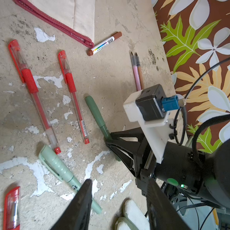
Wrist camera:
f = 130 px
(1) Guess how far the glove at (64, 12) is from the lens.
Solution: 22.4 cm
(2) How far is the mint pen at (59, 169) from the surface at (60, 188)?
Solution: 2.9 cm
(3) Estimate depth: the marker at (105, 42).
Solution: 28.2 cm
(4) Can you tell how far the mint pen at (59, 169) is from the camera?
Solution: 17.4 cm
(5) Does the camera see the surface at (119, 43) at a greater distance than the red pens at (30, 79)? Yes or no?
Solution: Yes
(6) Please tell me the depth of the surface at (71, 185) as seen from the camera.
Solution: 18.5 cm
